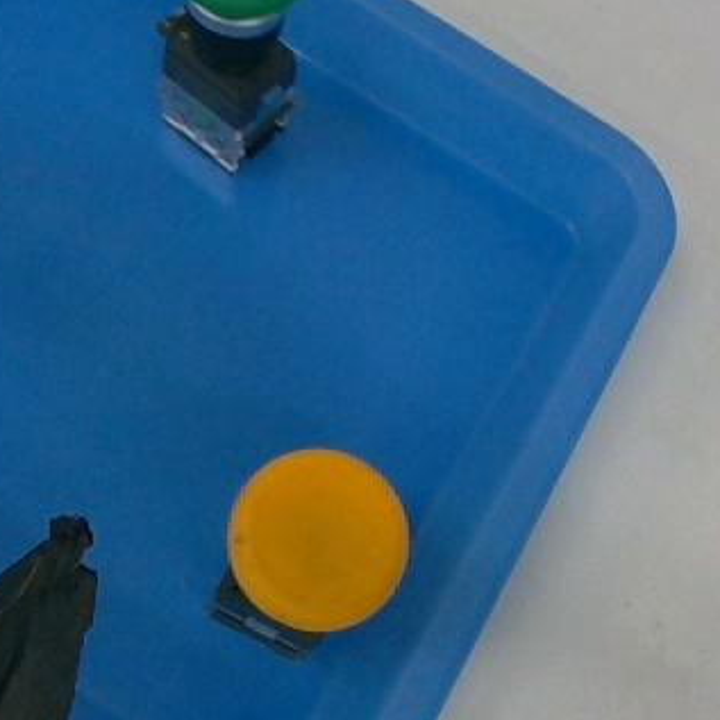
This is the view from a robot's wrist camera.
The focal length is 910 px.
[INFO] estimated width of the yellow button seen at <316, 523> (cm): 3.7
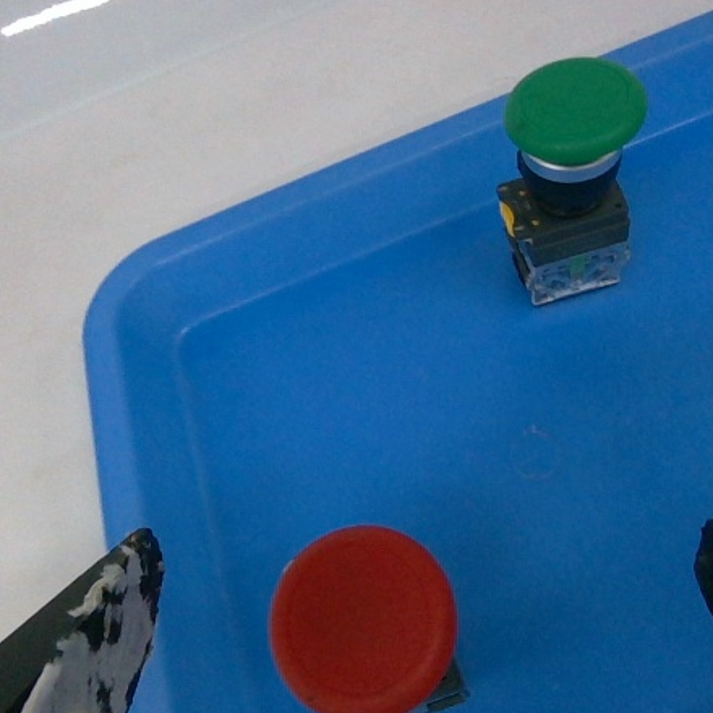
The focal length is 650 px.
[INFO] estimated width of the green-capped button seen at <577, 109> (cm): 3.7
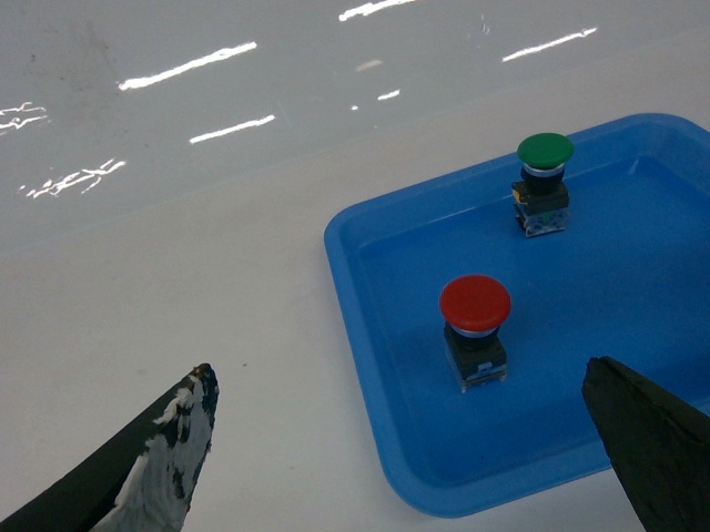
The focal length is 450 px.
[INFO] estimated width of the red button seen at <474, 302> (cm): 3.7
